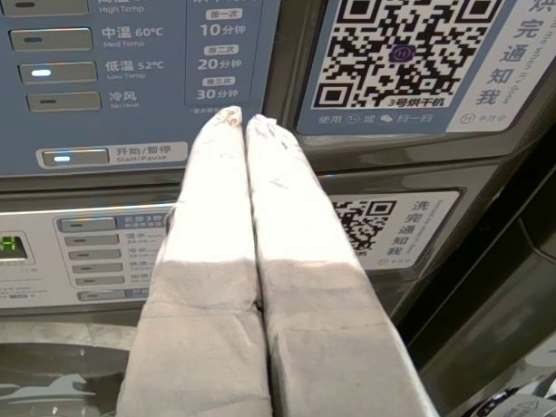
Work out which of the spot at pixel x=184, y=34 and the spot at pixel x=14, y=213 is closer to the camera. Should be the spot at pixel x=184, y=34.
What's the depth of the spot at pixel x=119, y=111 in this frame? Close to 22.6 cm.
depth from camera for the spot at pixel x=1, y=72 20.0 cm, roughly.
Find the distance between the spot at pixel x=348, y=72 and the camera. Roughly 24.1 cm from the viewpoint.
